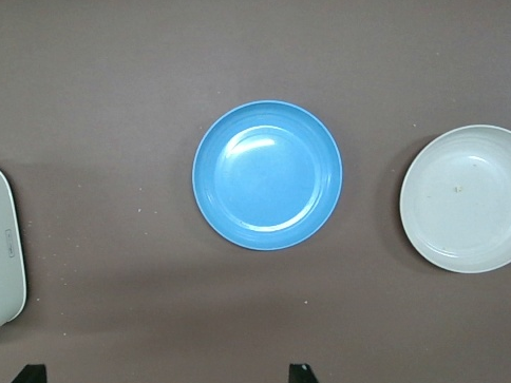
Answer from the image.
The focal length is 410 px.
**How far off is the blue plate at (268, 163) from whoever took this picture (mm)? Leave out the unit.**
558

**Grasp planning: width of the blue plate at (268, 163) (mm)? Leave out the unit.**
199

